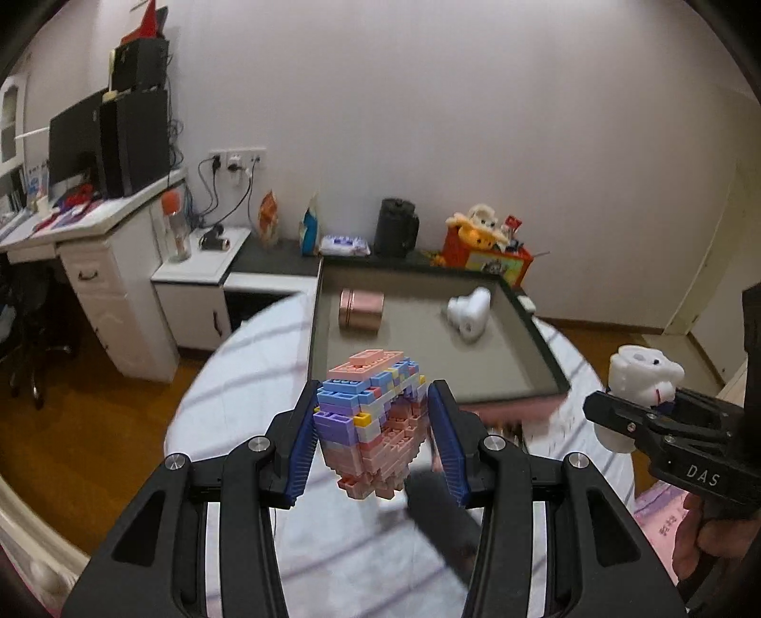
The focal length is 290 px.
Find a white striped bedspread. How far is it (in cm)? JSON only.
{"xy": [347, 556], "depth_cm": 17.3}
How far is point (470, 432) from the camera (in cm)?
8.2
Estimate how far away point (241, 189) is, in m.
1.031
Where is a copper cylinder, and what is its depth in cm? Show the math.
Location: (360, 310)
Endpoints: (339, 308), (382, 312)
Size in pixels = sqrt((382 - 339)^2 + (312 - 308)^2) = 43 px
Actual size ≈ 5.1 cm
Depth = focal length * actual size / size in pixels = 290 * 5.1 / 43 = 34.4 cm
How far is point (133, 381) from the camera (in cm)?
95.2
